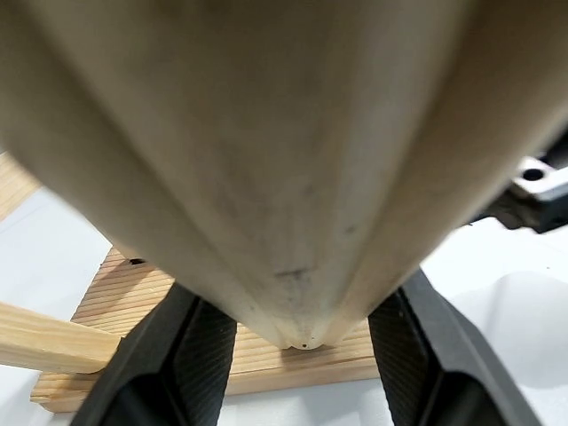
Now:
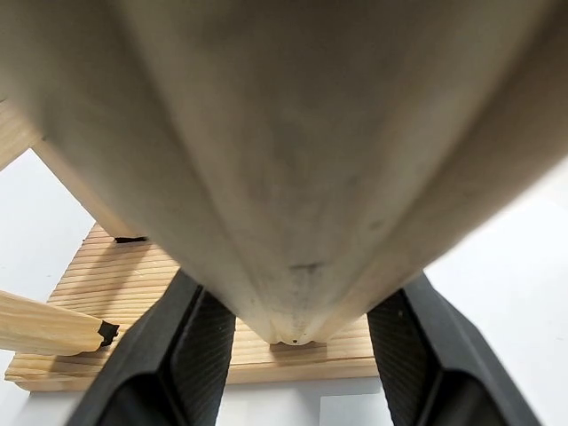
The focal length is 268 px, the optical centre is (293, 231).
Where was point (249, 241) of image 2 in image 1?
moved
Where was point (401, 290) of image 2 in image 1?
on the gripper
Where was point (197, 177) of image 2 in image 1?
moved
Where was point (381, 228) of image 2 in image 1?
moved
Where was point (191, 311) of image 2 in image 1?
on the gripper
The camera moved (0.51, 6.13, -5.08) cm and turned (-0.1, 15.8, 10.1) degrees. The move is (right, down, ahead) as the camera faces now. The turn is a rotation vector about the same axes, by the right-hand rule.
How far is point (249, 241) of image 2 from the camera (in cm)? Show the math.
In image 1: it moved, so can't triangulate
Depth by eye ≈ 4.8 cm
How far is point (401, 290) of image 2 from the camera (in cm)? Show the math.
In image 1: it moves with the camera, so can't triangulate
Depth by eye ≈ 6.3 cm
